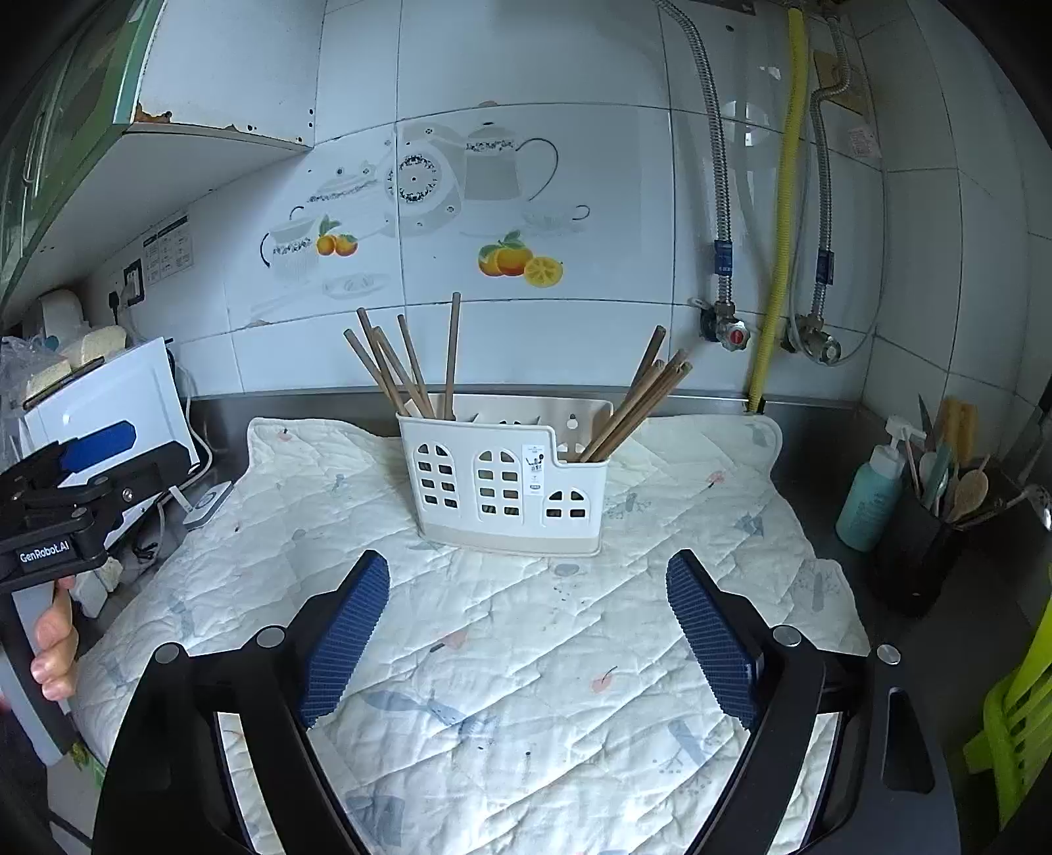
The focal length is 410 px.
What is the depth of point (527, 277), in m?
0.45
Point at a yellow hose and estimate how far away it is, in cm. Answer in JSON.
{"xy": [768, 351], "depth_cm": 43.1}
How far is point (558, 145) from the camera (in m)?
0.37
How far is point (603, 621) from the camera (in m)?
0.32
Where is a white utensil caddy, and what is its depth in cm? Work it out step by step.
Pixel: (494, 482)
Endpoints: (408, 468), (606, 479)
Size in pixels = √((606 - 408)² + (479 - 468)²) = 198 px
Actual size ≈ 18.7 cm
Depth = focal length · actual size / size in pixels = 410 · 18.7 / 198 = 38.7 cm
